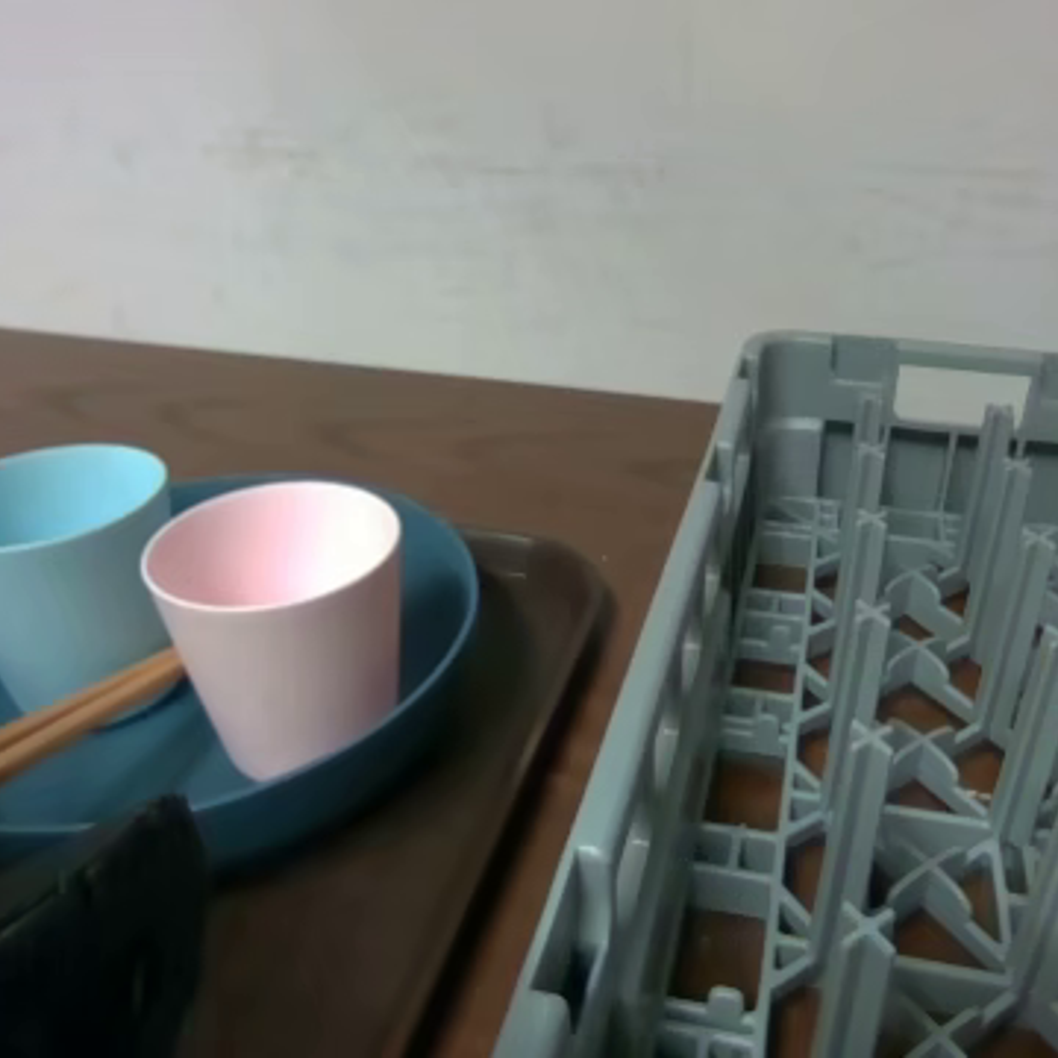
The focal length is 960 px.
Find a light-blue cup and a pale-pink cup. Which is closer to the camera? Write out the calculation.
Light-blue cup: pixel (13, 559), depth ~ 28.5 cm
Pale-pink cup: pixel (274, 562), depth ~ 32.4 cm
Comparison: 28.5 < 32.4
Closer: light-blue cup
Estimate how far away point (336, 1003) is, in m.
0.26
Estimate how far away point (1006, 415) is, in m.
0.42
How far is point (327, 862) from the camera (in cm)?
30.1
